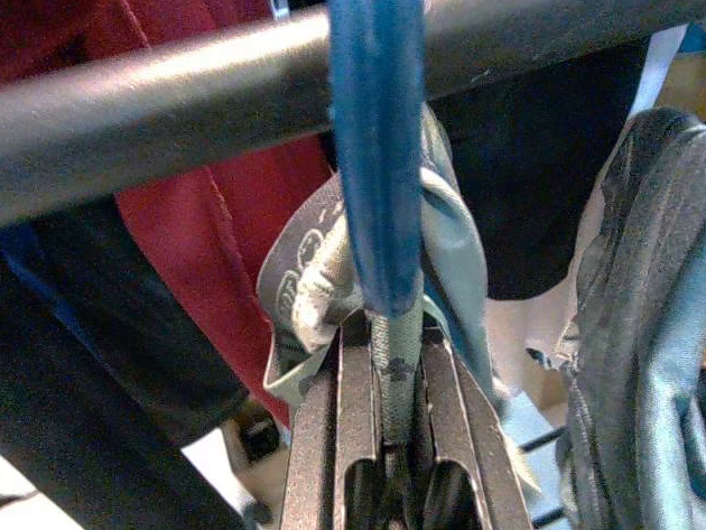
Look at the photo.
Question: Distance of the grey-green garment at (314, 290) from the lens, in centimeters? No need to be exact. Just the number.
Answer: 11

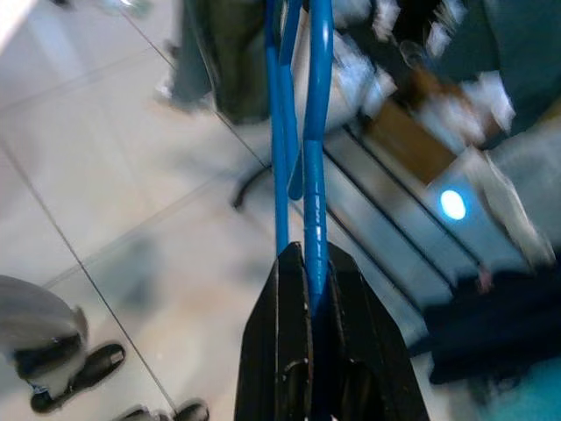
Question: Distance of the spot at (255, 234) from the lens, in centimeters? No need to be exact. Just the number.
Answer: 94

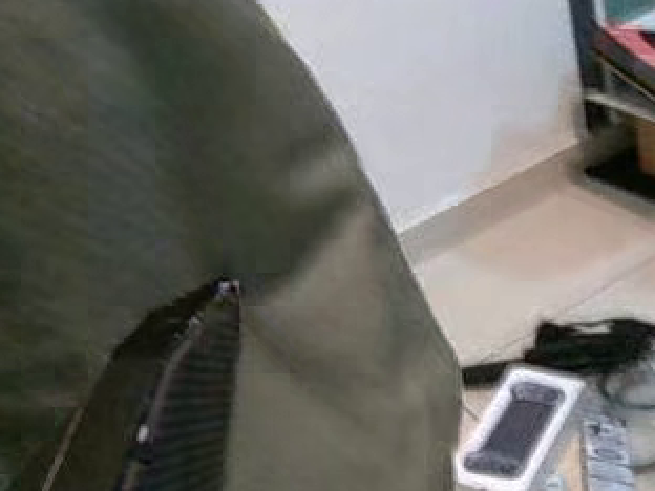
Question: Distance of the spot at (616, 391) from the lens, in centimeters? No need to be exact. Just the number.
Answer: 115

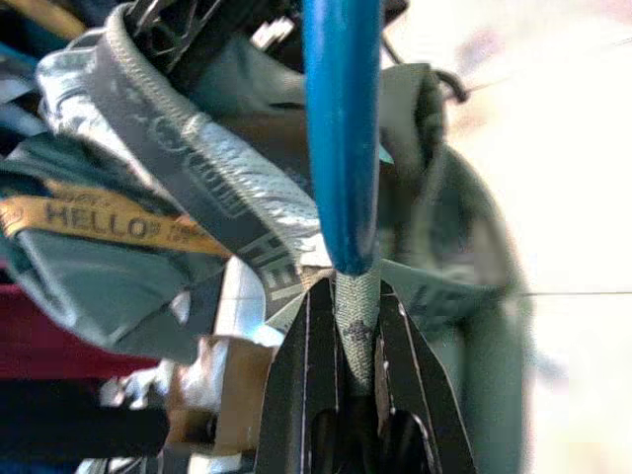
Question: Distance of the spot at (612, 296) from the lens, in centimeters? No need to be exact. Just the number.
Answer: 70

